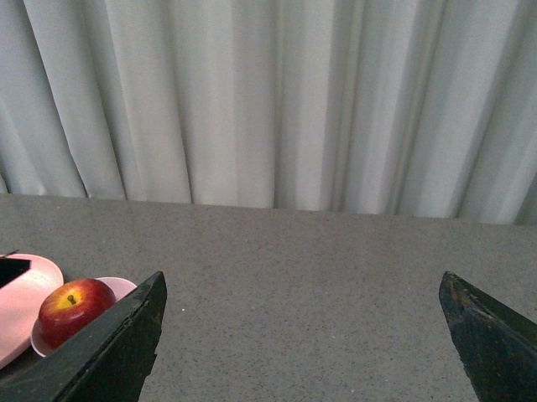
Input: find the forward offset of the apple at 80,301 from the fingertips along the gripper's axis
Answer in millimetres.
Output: 183 millimetres
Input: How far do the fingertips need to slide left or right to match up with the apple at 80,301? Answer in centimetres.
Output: left by 21.3 centimetres
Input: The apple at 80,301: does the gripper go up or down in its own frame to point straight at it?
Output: down
